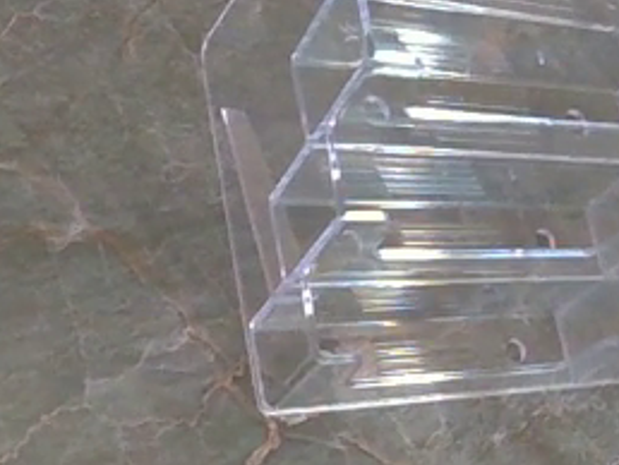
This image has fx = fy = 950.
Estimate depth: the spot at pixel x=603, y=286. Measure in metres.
approx. 0.294 metres

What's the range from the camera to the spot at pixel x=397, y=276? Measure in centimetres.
approx. 25.2 centimetres

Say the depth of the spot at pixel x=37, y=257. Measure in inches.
approx. 8.5 inches

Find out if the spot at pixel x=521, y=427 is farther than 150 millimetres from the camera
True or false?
true

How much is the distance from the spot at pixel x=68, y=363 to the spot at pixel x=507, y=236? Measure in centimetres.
approx. 13.6 centimetres

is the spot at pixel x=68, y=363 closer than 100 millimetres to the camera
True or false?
false

